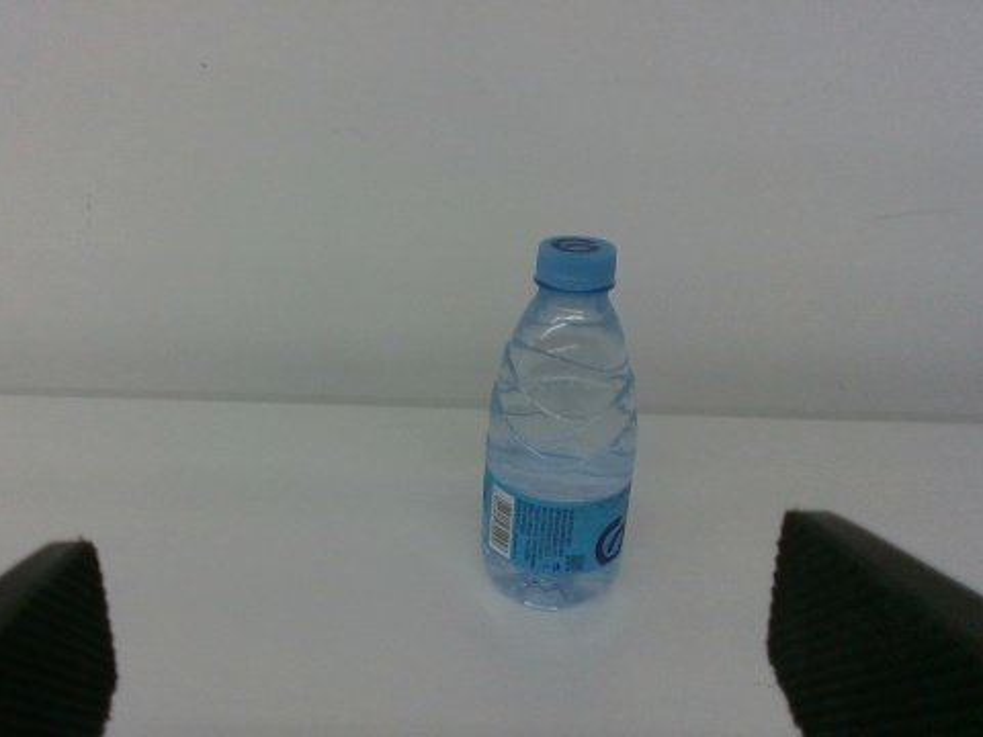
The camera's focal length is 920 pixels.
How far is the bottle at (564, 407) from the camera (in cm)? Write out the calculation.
True span ≈ 16.1 cm
Endpoints: (547, 609), (579, 238)
Apparent span = √((579 - 547)² + (609 - 238)²) = 372 px
Distance = focal length × true span / apparent span = 920 × 16.1 / 372 = 39.8 cm
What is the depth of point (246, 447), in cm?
57.3
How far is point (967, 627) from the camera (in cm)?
8.4
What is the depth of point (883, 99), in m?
0.57
